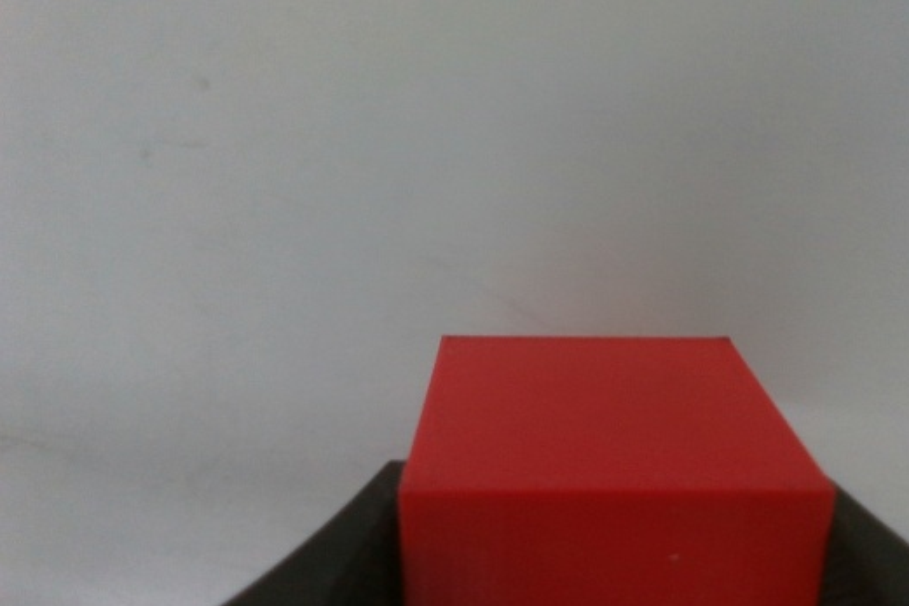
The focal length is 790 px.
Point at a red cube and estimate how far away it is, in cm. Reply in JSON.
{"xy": [618, 489], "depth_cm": 8.9}
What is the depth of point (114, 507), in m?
0.18
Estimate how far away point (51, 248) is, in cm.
16.4
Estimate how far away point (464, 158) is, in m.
0.16
